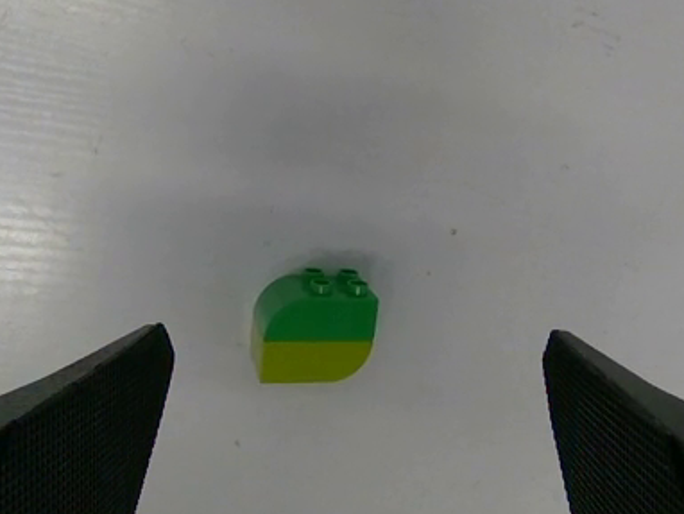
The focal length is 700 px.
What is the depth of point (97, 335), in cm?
29.7
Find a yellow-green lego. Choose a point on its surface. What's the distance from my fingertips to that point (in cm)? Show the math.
Where the fingertips would meet: pixel (354, 338), depth: about 14.9 cm
Yellow-green lego: pixel (316, 317), depth: about 29.0 cm
Forward = object depth - fingertip depth = 29.0 - 14.9 = 14.1 cm
Right of the fingertips: about -2.2 cm
Down from the fingertips: about 0.8 cm
Straight-line distance = sqrt(forward^2 + right^2 + down^2) = sqrt(14.1^2 + (-2.2)^2 + 0.8^2) = 14.3 cm
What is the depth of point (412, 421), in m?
0.356
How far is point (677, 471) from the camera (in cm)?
8.1
